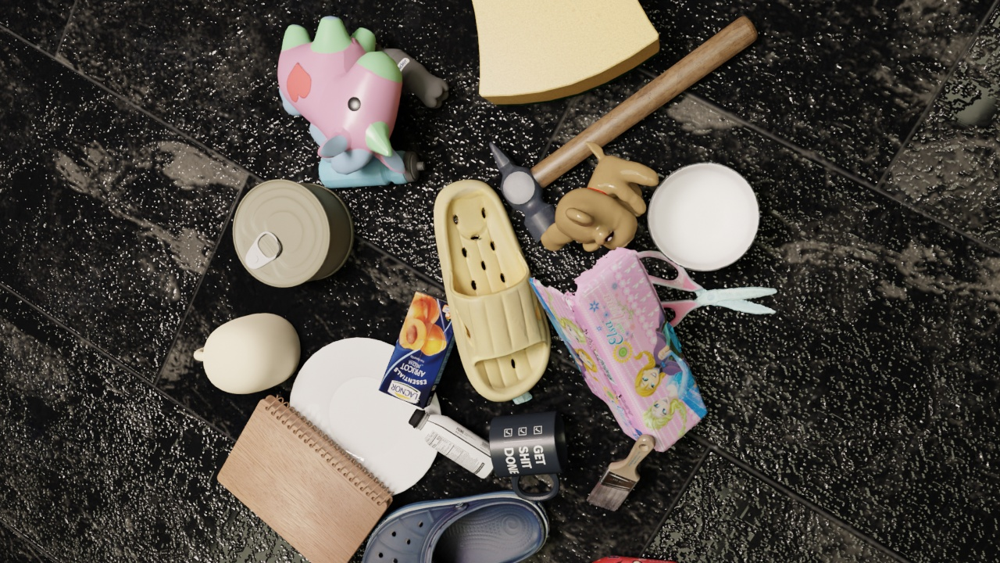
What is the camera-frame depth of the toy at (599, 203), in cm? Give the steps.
Opposite edges: (599, 145), (548, 249)
True size parallel to the image plane ≈ 12.2 cm
Apparent size = √((599 − 548)² + (249 − 145)²) = 116 px
Focal length ≈ 720 px
Depth = focal length × true size / apparent size = 720 × 12.2 / 116 = 75.7 cm
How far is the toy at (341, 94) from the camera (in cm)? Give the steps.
Opposite edges: (339, 18), (339, 173)
True size parallel to the image plane ≈ 17.8 cm
Apparent size = 173 − 18 = 155 px
Depth = focal length × true size / apparent size = 720 × 17.8 / 155 = 82.7 cm
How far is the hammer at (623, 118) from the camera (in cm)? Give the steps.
Opposite edges: (524, 222), (746, 17)
True size parallel to the image plane ≈ 33.7 cm
Apparent size = √((746 − 524)² + (222 − 17)²) = 302 px
Depth = focal length × true size / apparent size = 720 × 33.7 / 302 = 80.3 cm
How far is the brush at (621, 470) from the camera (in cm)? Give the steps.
Opposite edges: (650, 435), (600, 507)
True size parallel to the image plane ≈ 9.9 cm
Apparent size = √((650 − 600)² + (507 − 435)²) = 88 px
Depth = focal length × true size / apparent size = 720 × 9.9 / 88 = 81.0 cm
